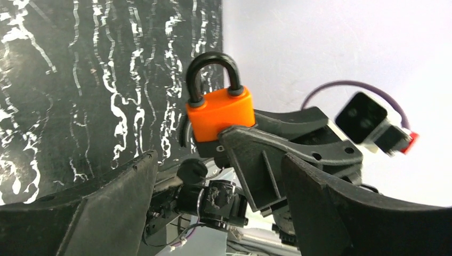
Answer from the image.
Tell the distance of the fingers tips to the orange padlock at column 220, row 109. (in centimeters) 3.1 centimeters.
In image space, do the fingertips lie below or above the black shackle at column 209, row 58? Below.
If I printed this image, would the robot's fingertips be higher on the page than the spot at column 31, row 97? No.
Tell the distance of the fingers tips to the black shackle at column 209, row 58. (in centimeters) 6.2 centimeters.
